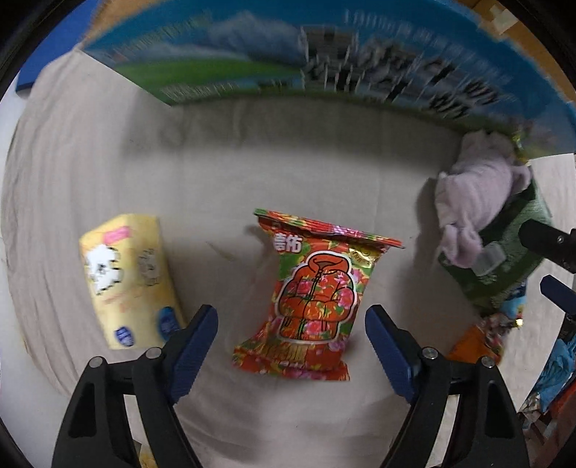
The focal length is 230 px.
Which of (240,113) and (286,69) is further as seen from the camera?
(240,113)

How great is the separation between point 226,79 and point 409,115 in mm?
117

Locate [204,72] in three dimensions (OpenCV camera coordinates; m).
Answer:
(-0.044, -0.086, 0.089)

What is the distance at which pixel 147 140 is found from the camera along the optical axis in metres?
0.133

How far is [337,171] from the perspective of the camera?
0.125 meters

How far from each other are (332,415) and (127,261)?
0.187 m

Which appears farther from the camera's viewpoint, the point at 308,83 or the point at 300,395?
the point at 300,395

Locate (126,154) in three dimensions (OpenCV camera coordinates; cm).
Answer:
(-12.8, -6.5, 13.5)

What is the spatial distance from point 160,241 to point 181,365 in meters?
0.099

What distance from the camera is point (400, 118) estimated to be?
0.120m

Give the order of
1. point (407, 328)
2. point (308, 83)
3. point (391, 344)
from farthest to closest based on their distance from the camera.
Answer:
point (407, 328)
point (308, 83)
point (391, 344)

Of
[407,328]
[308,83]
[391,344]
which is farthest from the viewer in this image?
[407,328]

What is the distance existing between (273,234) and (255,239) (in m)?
0.015

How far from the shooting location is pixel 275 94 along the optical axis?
12.3 cm

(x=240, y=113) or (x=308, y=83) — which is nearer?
(x=308, y=83)

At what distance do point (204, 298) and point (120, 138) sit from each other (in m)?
0.150

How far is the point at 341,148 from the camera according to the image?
124 millimetres

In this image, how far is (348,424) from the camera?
13.2cm

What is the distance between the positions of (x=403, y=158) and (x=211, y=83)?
4.93 inches

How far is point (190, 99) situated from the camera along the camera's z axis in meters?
0.123

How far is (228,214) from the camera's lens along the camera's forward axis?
131 mm

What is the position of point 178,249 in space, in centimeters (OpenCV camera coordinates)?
(-7.2, 0.9, 13.4)

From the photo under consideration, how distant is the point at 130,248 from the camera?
0.112 meters
